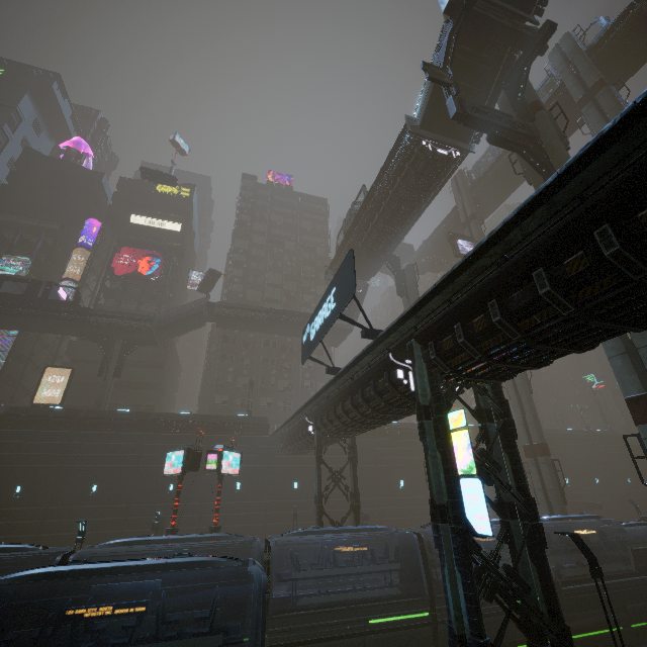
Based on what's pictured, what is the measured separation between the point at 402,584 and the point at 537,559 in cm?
1189

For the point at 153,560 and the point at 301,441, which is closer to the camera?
the point at 153,560

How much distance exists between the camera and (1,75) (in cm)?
6294

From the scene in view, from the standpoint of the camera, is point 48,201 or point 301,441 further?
point 48,201

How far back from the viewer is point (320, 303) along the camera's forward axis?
15.1 m

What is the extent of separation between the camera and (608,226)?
5.71m

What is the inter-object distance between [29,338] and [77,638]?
48.3 meters

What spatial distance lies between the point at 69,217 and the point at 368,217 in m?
49.3

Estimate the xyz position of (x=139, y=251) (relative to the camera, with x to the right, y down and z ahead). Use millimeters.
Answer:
(-27767, -10879, 48688)

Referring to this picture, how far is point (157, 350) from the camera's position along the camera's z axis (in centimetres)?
4488

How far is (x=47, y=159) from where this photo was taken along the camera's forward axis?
52.8 m

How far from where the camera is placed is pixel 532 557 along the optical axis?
9.47 metres

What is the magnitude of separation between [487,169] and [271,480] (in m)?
44.0

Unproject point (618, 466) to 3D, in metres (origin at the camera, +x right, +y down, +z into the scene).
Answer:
(42.10, 20.44, 46.22)

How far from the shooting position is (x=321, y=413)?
21109 mm

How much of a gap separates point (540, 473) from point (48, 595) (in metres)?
33.1

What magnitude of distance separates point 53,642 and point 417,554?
1590 cm

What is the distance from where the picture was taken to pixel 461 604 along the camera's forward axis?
27.8ft

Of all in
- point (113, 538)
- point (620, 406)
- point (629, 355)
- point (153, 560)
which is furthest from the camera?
point (620, 406)

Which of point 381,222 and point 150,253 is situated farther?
point 150,253

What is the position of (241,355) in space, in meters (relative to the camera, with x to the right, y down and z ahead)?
(-12.41, 4.80, 48.72)

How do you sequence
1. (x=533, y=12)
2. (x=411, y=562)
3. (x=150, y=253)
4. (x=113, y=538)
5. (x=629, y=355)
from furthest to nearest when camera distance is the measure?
(x=150, y=253) > (x=113, y=538) > (x=533, y=12) > (x=411, y=562) > (x=629, y=355)

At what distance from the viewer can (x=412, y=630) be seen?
15.4 m
